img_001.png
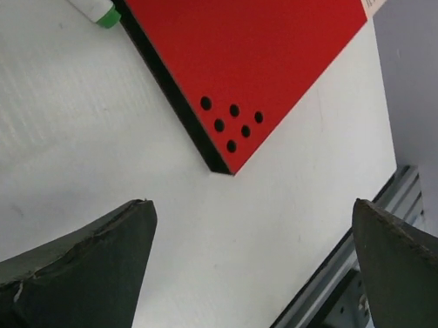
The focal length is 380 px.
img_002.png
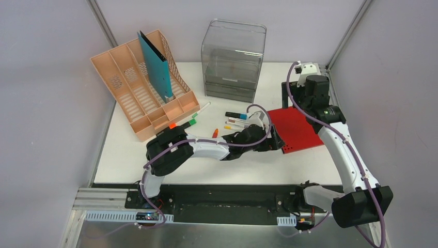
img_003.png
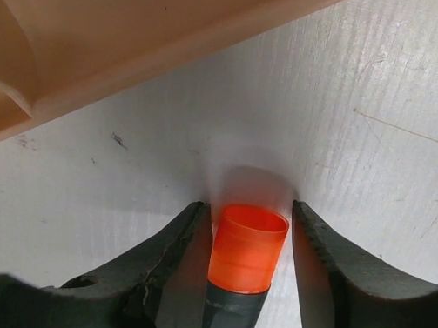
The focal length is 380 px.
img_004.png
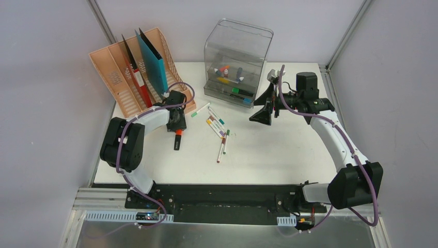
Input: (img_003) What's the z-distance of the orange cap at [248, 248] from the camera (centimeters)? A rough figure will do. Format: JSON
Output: {"result_cm": 13}
